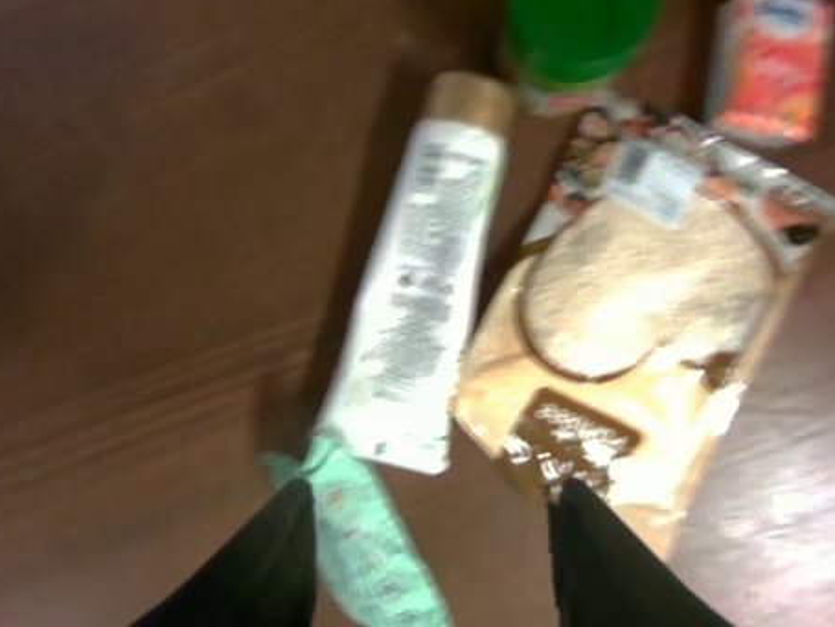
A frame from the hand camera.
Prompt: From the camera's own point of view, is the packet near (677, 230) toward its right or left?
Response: right

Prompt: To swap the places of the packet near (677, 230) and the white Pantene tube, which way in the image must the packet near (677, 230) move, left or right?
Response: left

